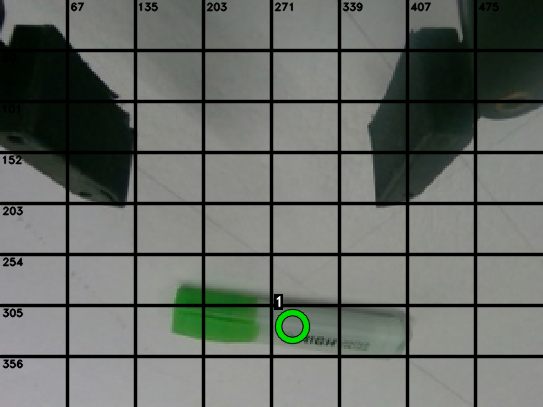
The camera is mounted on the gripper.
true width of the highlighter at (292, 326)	0.022 metres
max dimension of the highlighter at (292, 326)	0.119 metres
